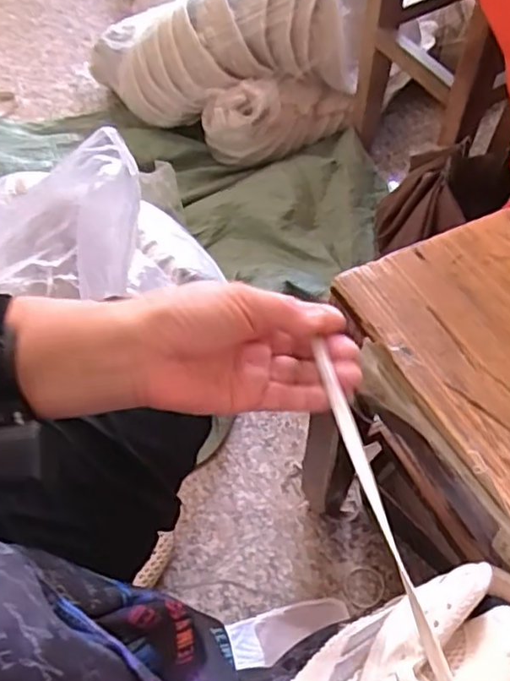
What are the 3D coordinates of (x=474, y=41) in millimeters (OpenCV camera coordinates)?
(267, -362, 789)

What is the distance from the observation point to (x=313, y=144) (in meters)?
1.134

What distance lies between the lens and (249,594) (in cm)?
75.8

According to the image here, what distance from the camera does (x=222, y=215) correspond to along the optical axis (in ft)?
3.411

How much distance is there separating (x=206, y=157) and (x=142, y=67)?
16.7 centimetres

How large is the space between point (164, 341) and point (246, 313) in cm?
5.2

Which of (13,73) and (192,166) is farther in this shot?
(13,73)

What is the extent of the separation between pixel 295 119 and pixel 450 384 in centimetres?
77.9

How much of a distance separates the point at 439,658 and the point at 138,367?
0.703 feet

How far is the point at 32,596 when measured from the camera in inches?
9.68

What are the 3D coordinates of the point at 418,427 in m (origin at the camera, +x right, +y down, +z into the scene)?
(0.102, 0.054, 0.393)

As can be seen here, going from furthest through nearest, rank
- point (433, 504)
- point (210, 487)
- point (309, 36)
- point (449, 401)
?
point (309, 36) → point (210, 487) → point (433, 504) → point (449, 401)

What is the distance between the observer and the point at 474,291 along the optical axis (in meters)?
0.430

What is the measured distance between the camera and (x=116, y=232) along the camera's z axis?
0.694 m

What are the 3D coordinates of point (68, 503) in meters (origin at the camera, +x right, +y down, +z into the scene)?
(-0.131, 0.116, 0.455)

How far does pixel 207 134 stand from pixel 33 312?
0.767 m

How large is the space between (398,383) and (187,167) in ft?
2.612

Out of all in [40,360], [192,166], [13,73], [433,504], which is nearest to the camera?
[40,360]

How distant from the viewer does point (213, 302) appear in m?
0.367

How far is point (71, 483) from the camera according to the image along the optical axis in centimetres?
45.4

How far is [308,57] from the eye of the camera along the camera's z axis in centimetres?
101.9

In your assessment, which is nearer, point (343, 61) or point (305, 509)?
point (305, 509)

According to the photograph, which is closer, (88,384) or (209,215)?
(88,384)
